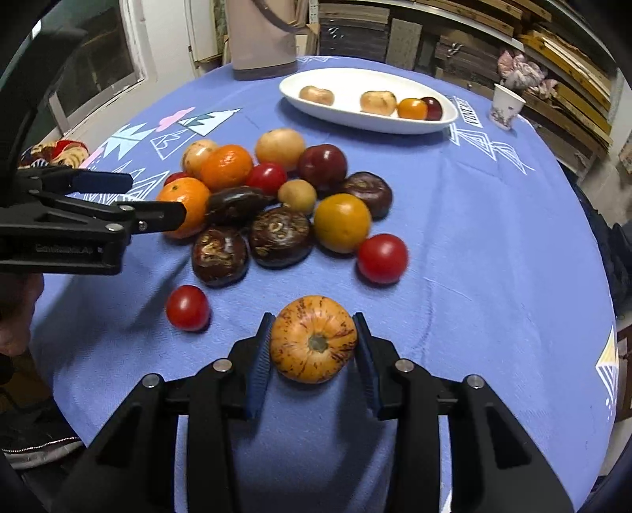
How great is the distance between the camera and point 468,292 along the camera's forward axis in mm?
146

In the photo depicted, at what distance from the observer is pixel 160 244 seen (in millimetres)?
173

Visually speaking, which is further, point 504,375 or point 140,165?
point 140,165

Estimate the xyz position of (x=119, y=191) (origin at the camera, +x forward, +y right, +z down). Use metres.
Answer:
(0.157, -0.169, -0.060)

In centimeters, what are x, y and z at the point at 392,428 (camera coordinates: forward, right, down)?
(10.3, 4.3, 9.1)

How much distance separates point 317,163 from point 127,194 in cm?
22.0

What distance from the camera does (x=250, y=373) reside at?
0.075 metres

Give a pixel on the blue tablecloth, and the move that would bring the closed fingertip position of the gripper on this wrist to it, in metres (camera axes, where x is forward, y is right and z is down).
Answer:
(494, 257), offset (0.032, 0.151, -0.039)

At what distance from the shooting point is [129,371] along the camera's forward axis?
0.115 meters

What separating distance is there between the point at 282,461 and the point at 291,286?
10.6 centimetres

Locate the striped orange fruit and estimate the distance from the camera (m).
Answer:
(314, 339), 0.098 m

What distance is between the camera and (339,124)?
0.266 metres

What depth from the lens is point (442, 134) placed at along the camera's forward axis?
0.270 m

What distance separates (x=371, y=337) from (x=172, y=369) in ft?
0.390

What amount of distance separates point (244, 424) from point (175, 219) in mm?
126

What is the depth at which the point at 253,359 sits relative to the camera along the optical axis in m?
0.082

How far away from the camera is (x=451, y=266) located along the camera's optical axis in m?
0.158

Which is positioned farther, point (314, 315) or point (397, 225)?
point (397, 225)

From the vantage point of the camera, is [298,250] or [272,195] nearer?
[298,250]
